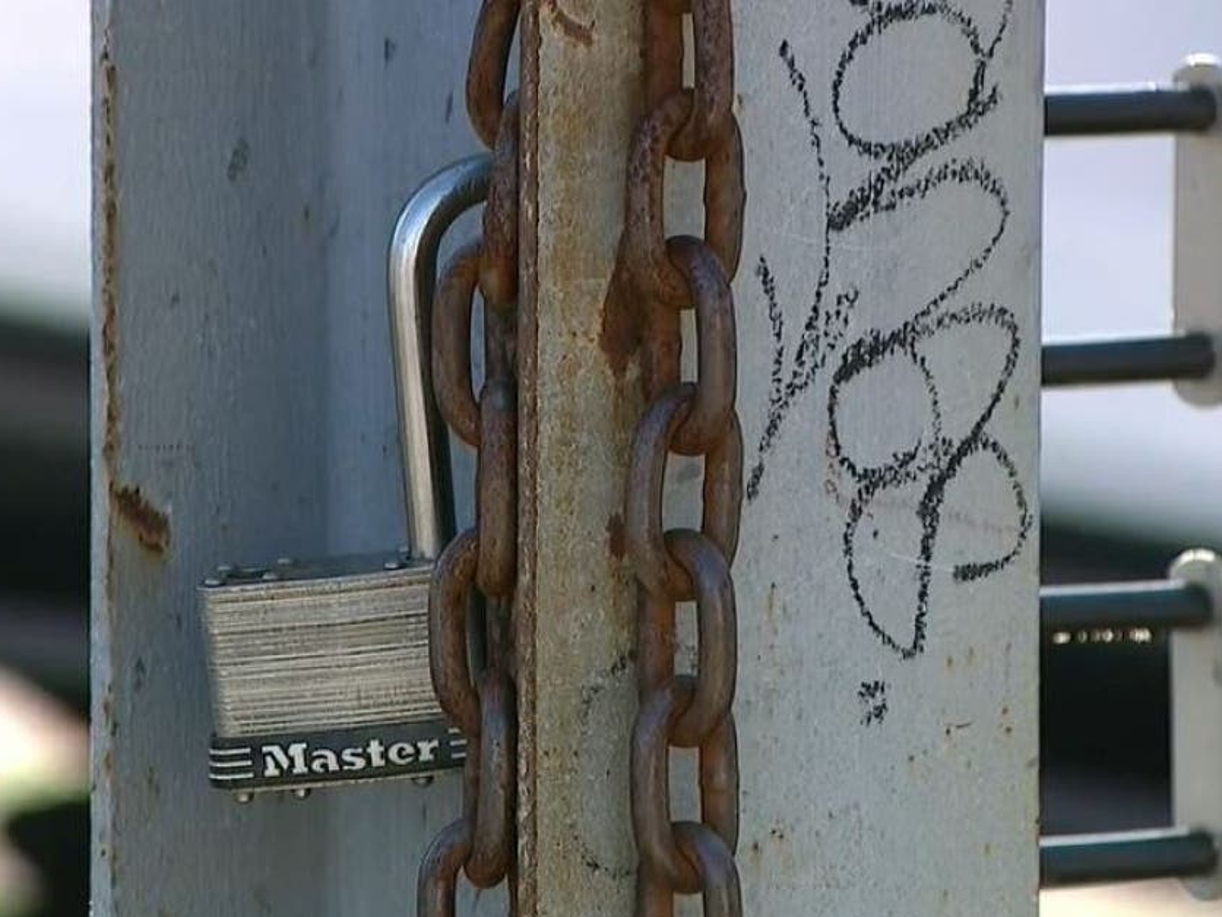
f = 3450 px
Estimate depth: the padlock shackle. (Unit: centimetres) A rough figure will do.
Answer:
49cm
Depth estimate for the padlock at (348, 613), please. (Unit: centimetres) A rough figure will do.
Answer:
48cm
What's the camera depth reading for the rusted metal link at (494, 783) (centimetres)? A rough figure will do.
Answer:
44cm
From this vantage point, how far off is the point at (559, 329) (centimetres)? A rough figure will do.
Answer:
45cm
